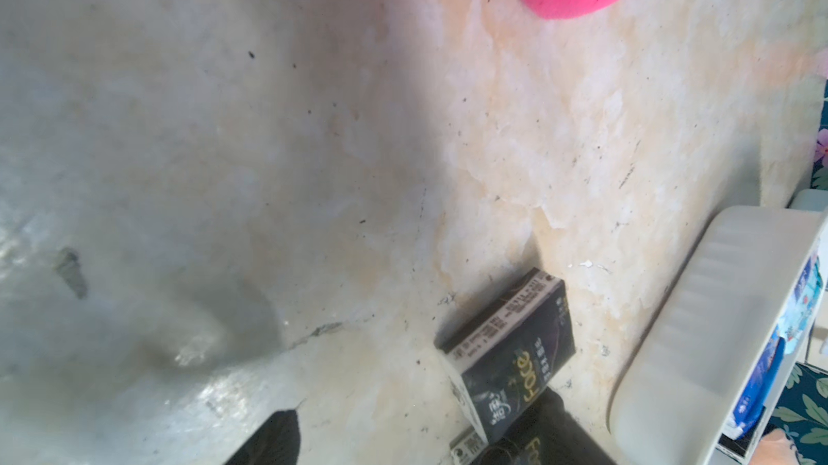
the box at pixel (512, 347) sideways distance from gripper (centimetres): right: 3.5
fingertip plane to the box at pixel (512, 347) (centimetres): 4.4
